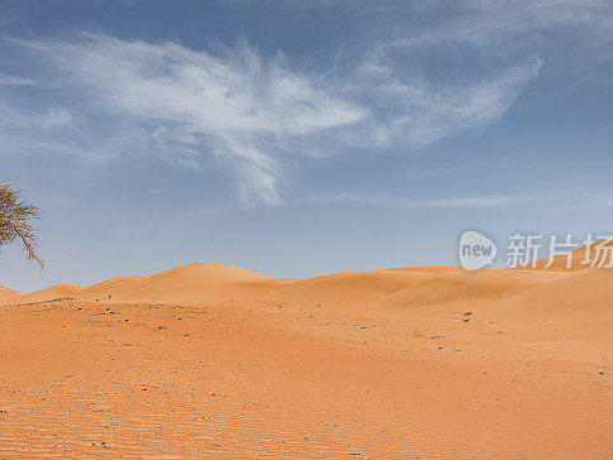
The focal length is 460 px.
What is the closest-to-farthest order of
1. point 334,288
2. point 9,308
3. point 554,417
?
point 554,417
point 9,308
point 334,288

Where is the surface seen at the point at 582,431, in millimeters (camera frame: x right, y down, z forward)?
(5418, 4088, 10084)

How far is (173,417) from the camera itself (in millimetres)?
7696

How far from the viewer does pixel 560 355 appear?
20.3 meters

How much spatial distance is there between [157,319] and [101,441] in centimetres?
1508

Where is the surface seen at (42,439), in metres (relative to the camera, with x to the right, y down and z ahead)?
(-3.77, 3.00, 5.96)

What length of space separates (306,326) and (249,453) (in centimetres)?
1660

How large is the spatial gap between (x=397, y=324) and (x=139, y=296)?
1764 inches

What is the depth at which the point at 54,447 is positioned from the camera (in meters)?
5.68

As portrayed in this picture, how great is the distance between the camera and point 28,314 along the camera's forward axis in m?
21.4

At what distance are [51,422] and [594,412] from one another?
11.9 m

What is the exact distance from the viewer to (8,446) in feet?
18.1

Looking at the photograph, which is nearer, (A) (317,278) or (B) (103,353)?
(B) (103,353)

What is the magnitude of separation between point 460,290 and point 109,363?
125ft

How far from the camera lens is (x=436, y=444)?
317 inches

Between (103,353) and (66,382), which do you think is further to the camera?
(103,353)

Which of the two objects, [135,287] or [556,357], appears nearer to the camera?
[556,357]

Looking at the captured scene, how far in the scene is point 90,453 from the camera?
18.6ft

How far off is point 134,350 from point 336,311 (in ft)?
68.6

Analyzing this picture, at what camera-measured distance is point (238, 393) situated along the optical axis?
10.0 metres

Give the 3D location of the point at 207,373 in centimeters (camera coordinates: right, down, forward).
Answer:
(-264, 384, 1183)

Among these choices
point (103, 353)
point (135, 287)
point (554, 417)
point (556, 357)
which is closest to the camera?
point (554, 417)

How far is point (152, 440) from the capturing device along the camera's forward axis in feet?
21.1
